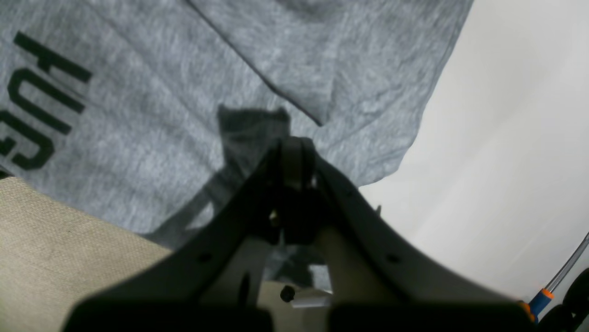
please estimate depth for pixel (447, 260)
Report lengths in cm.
25.5 cm
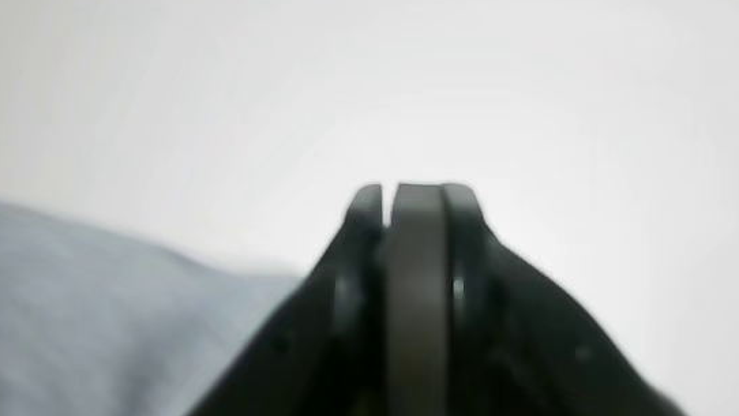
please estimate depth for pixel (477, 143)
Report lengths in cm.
26.5 cm
